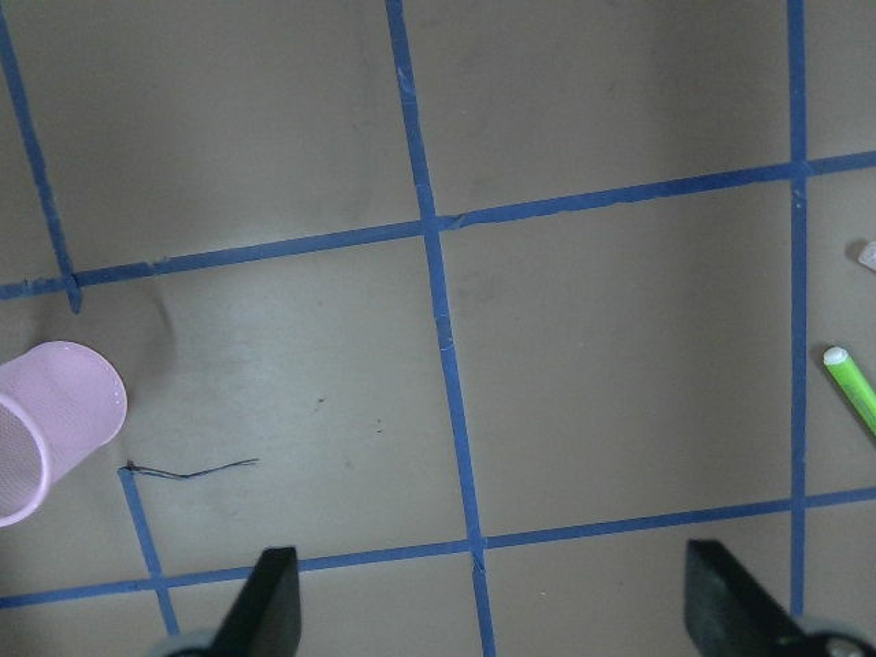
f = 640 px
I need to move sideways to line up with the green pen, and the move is 255 mm right.
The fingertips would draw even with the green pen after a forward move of 267 mm.
